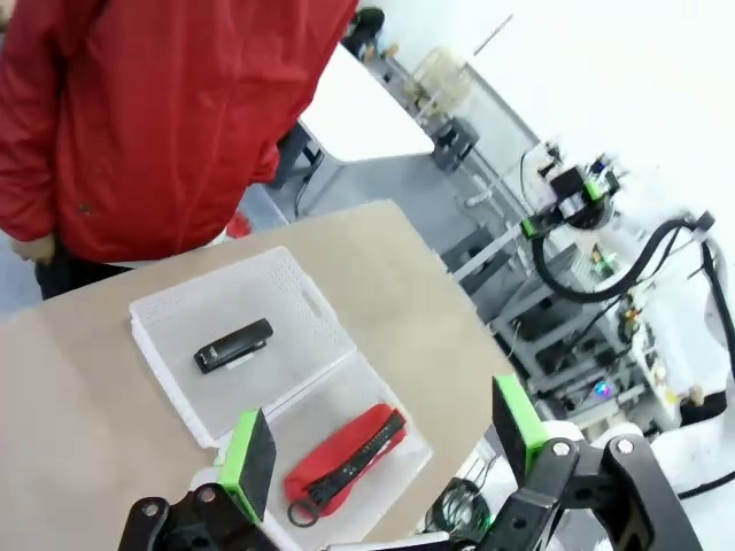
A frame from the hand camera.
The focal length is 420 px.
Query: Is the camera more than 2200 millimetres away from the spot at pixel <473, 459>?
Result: no
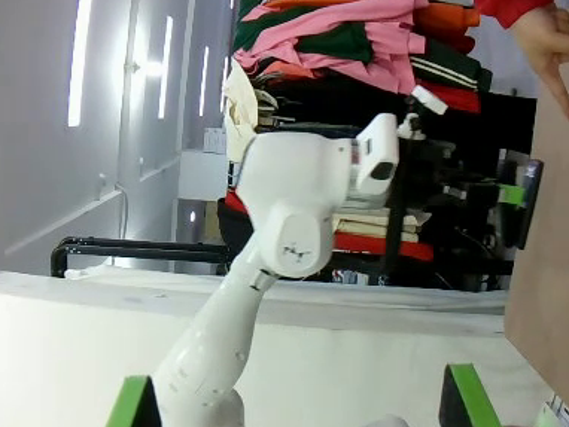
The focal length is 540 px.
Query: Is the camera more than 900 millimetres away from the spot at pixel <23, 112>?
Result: yes
